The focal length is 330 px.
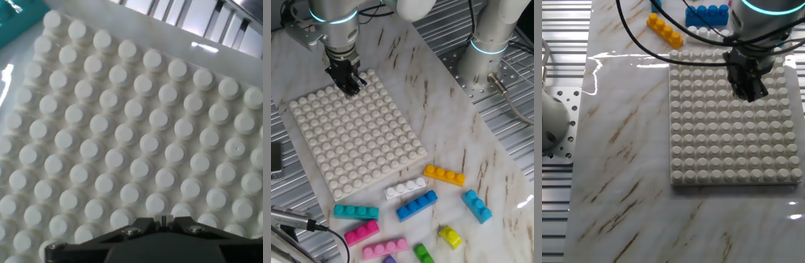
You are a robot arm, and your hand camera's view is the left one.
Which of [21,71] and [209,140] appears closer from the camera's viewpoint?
[209,140]

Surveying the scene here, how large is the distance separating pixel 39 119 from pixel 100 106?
7.2 centimetres

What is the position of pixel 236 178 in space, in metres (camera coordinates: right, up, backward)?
(0.121, -0.055, -0.379)

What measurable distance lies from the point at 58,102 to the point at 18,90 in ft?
0.158

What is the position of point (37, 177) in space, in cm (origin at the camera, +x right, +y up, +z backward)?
(-11.1, -5.5, -41.7)

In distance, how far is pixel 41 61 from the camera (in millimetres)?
418

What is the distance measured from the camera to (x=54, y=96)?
16.18 inches

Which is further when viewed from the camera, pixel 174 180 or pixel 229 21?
pixel 229 21

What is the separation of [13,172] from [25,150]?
0.108 ft

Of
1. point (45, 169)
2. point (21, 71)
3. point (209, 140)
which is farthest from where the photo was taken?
point (21, 71)

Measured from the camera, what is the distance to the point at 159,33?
436 millimetres

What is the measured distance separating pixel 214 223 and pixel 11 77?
316 millimetres

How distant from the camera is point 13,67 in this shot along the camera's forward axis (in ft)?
1.508

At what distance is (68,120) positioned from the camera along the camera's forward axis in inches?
16.06

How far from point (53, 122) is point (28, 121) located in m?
0.028

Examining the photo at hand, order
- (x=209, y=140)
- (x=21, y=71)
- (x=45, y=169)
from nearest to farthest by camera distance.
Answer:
1. (x=209, y=140)
2. (x=45, y=169)
3. (x=21, y=71)

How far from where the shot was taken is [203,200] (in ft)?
1.268

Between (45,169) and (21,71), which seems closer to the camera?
(45,169)

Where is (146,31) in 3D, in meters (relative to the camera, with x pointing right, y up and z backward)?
(0.019, 0.130, -0.438)

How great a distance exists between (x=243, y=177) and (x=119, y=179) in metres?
0.146

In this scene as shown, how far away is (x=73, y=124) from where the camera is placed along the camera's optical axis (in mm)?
411

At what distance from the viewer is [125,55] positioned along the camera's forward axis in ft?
1.312

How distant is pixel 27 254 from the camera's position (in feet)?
1.331
